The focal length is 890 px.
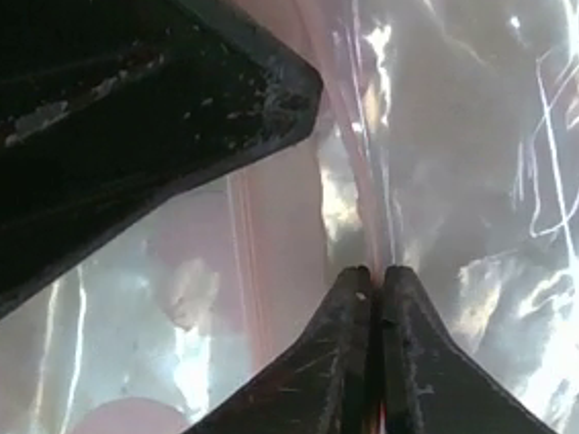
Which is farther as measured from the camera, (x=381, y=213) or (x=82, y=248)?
(x=381, y=213)

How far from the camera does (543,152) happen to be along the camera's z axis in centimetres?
15.3

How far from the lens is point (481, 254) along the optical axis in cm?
15.7

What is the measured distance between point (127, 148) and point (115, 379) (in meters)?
0.07

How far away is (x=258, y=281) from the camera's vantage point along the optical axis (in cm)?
16.2

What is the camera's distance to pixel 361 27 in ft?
0.52

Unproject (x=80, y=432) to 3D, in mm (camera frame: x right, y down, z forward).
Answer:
(-37, 39, 169)

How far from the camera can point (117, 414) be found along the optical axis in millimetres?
167

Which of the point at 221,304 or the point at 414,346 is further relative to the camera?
the point at 221,304

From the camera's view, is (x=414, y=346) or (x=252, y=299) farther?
(x=252, y=299)

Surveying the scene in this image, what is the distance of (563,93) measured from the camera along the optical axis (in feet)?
0.50

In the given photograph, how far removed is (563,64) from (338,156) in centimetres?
4.3

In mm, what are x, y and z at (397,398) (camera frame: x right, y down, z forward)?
(12, 19, 94)

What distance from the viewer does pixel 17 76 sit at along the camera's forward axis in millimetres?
98

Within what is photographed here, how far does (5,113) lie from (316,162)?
7.0 cm

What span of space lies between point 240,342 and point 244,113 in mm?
54

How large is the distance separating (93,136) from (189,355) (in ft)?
0.21

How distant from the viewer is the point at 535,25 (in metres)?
0.15

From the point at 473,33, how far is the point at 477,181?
26 millimetres

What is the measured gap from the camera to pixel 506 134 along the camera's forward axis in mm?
155

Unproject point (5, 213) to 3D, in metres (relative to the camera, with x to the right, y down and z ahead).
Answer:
(-0.033, -0.001, 0.109)
